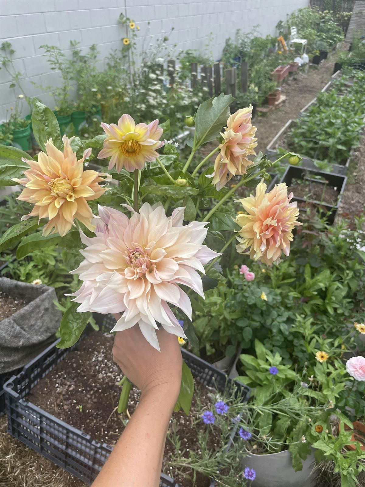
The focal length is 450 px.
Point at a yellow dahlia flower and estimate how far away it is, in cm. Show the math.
Position in the image: (60, 188)
Edges: (51, 139), (67, 231)
Size in pixels = sqrt((67 - 51)^2 + (231 - 139)^2) = 93 px
True size ≈ 11.5 cm
Depth = focal length * true size / size in pixels = 450 * 11.5 / 93 = 55.6 cm
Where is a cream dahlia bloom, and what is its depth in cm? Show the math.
Position in the image: (142, 268)
Edges: (78, 310), (200, 221)
Size in pixels = sqrt((200 - 78)^2 + (310 - 221)^2) = 151 px
True size ≈ 19.6 cm
Depth = focal length * true size / size in pixels = 450 * 19.6 / 151 = 58.4 cm
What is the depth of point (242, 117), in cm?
61.7
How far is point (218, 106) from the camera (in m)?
0.669
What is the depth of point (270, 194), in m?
0.626
